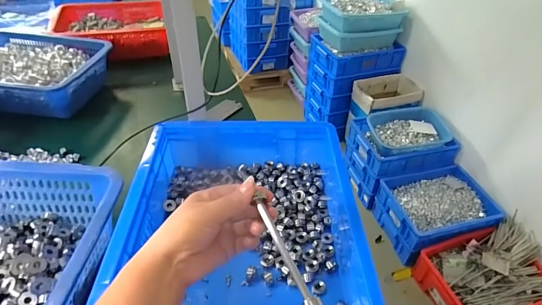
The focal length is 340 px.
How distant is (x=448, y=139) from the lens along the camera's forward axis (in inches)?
60.08

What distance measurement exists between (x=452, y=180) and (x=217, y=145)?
4.306 feet

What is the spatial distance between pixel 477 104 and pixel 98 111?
1.487 m

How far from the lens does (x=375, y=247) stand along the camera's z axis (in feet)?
4.765

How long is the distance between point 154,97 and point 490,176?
1.581 m

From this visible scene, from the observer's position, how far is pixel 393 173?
146.4 centimetres

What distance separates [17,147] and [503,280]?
1486 millimetres

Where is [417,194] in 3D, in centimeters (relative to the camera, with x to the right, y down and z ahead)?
(63.0, 18.1, 142.4)

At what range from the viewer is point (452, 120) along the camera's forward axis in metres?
1.656

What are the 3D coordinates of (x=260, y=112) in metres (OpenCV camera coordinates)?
(-0.074, -0.303, 2.620)

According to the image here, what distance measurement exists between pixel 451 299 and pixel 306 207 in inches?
35.39

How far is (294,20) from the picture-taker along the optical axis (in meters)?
2.019

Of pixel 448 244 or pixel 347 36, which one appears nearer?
pixel 448 244

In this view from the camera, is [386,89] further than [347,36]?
Yes

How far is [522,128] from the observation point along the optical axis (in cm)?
131.5

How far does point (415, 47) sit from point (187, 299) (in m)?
1.717

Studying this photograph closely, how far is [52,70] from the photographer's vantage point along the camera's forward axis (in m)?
0.780

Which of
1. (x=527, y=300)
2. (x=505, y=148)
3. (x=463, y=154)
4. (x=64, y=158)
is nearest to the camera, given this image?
(x=64, y=158)

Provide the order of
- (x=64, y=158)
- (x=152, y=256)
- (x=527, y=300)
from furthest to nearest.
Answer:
(x=527, y=300) > (x=64, y=158) > (x=152, y=256)

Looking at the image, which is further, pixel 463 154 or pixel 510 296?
pixel 463 154

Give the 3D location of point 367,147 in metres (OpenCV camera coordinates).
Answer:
(0.436, -0.024, 1.509)

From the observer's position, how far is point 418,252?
4.167ft

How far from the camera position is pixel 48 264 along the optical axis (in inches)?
17.63
